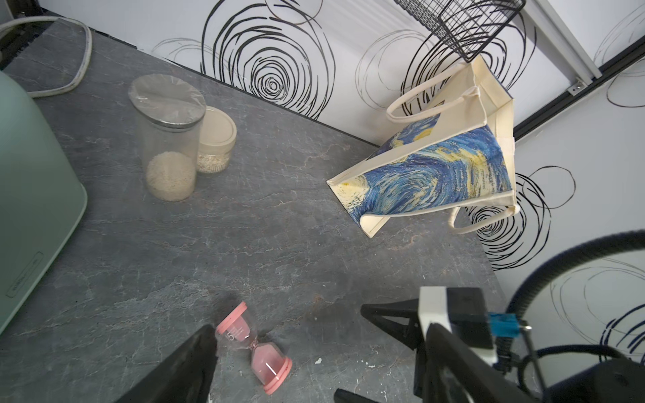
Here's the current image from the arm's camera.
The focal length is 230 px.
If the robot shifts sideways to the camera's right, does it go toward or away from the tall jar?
Away from
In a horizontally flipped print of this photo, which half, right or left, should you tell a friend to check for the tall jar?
Right
